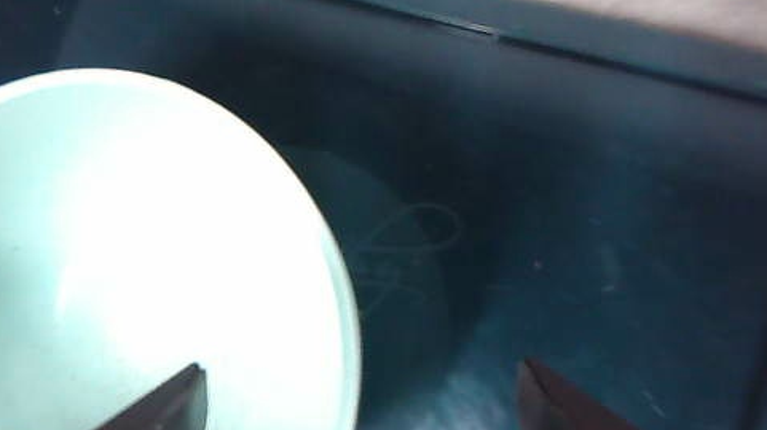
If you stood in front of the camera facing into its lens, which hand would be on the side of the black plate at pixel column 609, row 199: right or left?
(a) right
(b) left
(b)
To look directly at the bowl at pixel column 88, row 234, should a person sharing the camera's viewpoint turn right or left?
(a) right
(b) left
(b)
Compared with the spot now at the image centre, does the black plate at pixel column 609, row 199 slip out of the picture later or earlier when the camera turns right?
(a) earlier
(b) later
(b)
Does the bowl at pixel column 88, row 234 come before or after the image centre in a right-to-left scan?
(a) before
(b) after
(b)
